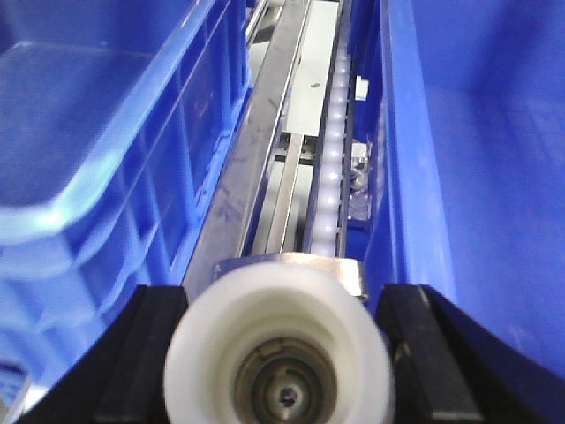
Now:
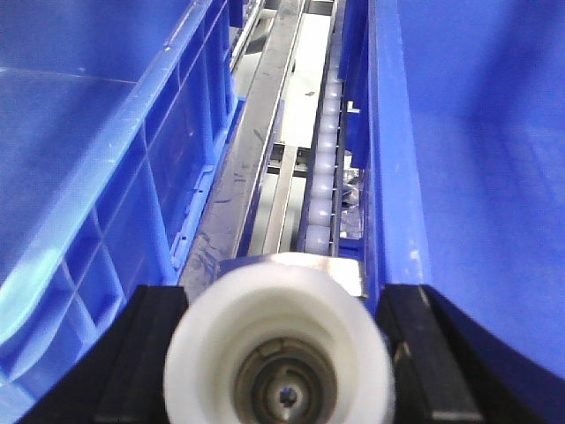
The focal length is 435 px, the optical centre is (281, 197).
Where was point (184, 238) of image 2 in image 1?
[204, 193]
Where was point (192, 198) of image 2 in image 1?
[212, 157]
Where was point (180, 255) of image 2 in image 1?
[202, 208]
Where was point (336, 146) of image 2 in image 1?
[345, 117]
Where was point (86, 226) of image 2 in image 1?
[135, 143]
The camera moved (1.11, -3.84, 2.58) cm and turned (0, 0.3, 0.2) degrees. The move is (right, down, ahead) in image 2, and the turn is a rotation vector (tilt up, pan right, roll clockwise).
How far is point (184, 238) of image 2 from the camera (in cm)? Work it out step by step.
In image 1: (204, 193)
Lens distortion: small
With the camera's turn undone = (204, 193) rotated by (0, -0.3, -0.2) degrees = (202, 193)
Parallax in y = 193 − 238 = -45 px
Pixels from centre = 193 − 197 = -4 px
Depth = (focal length × move down − pixels from centre × move ahead) / parallax = (435 × (-3.84) − (-4) × 2.58) / (-45) = (-1670.4 − (-10.32)) / (-45) = -1660.08 / (-45) = 36.9 cm
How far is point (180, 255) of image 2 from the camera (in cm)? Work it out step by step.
In image 1: (202, 208)
Lens distortion: small
With the camera's turn undone = (202, 208) rotated by (0, -0.3, -0.2) degrees = (200, 208)
Parallax in y = 208 − 255 = -47 px
Pixels from centre = 208 − 197 = 11 px
Depth = (focal length × move down − pixels from centre × move ahead) / parallax = (435 × (-3.84) − 11 × 2.58) / (-47) = (-1670.4 − 28.38) / (-47) = -1698.78 / (-47) = 36.1 cm
